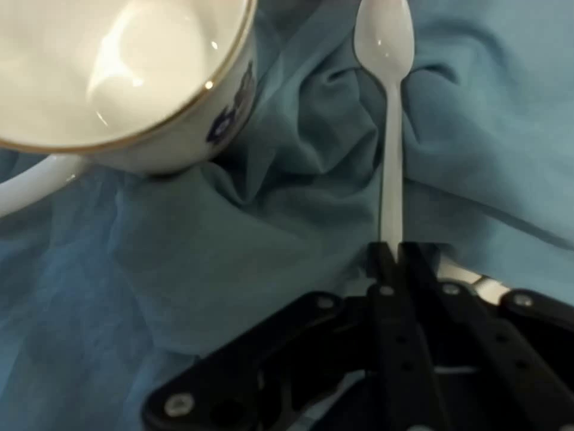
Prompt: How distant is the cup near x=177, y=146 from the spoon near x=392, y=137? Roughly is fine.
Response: around 9 centimeters

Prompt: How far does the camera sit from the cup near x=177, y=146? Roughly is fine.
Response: around 13 centimeters

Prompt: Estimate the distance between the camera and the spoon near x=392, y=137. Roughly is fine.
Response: around 17 centimeters

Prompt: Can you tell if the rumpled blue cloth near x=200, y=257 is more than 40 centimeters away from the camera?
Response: no

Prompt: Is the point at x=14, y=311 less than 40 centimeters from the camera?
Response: yes

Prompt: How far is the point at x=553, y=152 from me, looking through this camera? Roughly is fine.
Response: around 18 centimeters

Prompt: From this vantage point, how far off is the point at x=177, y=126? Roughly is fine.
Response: around 11 centimeters

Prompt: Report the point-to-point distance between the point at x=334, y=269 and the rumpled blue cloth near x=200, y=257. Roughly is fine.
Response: around 5 centimeters

